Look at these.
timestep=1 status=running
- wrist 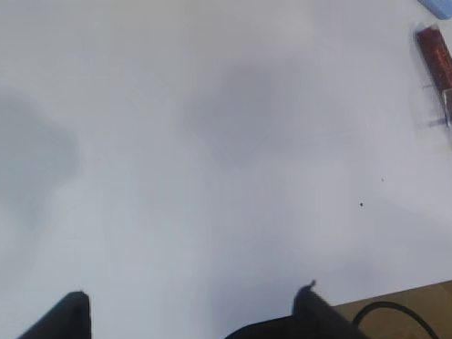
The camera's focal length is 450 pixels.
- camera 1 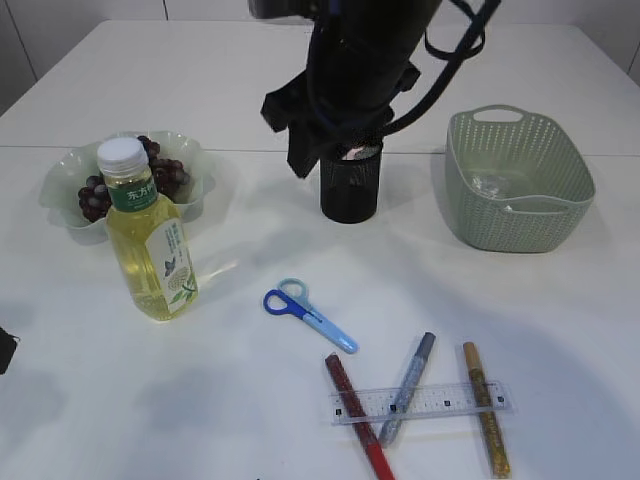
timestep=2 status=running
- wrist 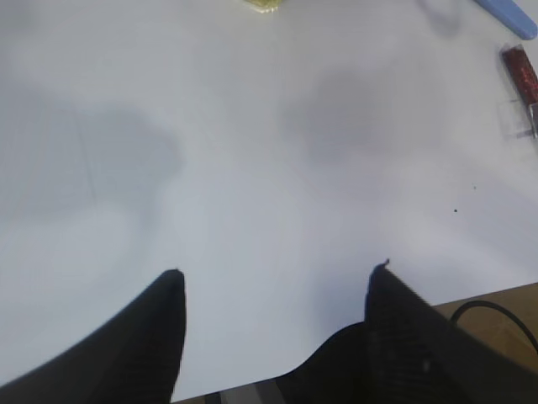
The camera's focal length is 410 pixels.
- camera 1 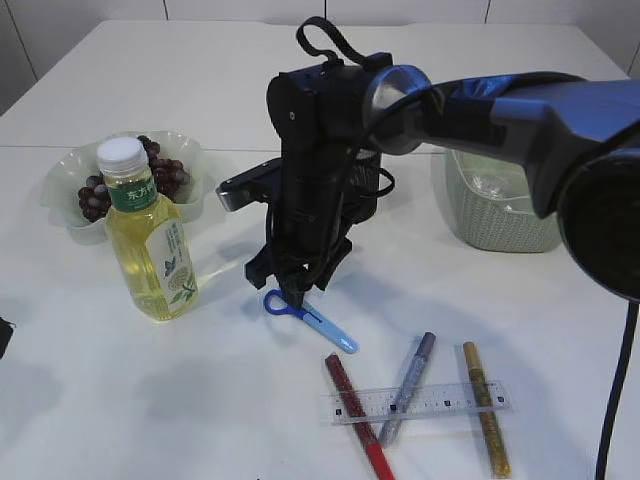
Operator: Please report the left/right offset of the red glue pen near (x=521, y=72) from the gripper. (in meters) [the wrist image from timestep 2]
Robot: right by 0.189 meters
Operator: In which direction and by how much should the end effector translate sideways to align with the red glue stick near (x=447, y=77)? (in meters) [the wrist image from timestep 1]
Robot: right by 0.184 meters
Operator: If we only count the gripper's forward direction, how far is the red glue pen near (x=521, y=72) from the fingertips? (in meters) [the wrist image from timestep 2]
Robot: about 0.230 meters
